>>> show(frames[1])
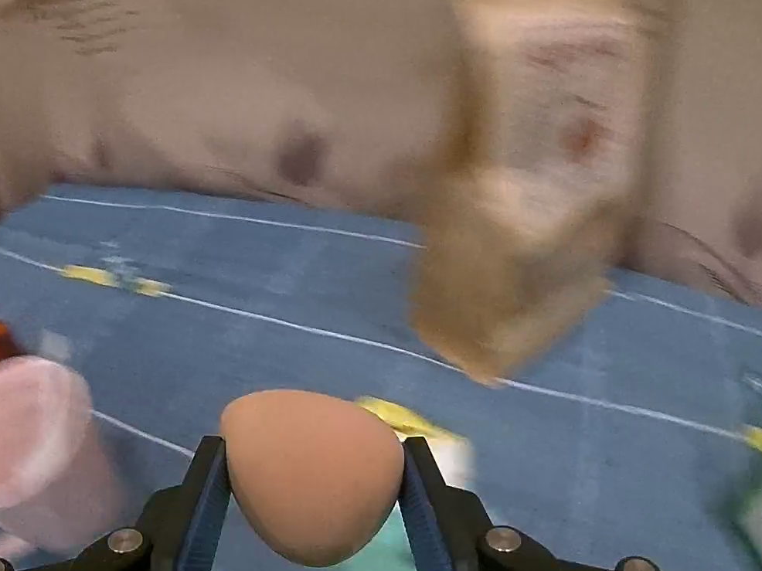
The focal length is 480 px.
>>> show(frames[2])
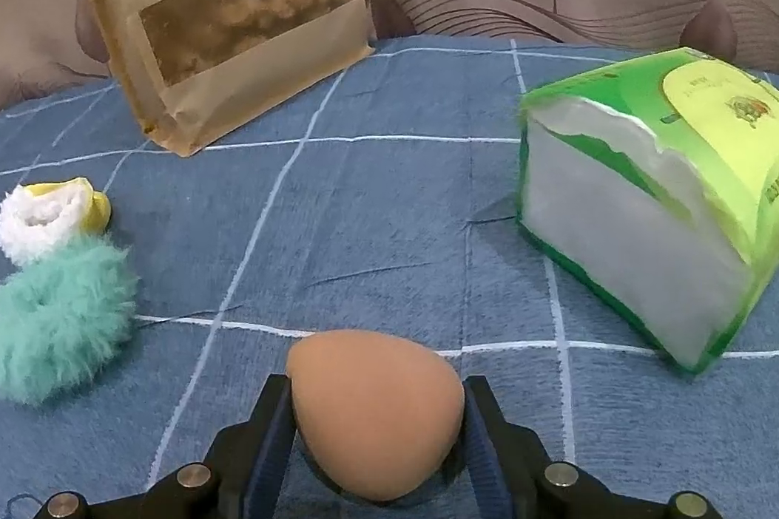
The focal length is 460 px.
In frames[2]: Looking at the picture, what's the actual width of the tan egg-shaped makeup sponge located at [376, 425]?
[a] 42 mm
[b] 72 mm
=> [a]
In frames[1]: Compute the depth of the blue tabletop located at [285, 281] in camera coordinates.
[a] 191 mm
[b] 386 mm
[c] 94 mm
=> [b]
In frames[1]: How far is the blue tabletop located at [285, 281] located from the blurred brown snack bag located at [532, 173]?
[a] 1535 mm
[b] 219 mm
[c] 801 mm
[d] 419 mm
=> [b]
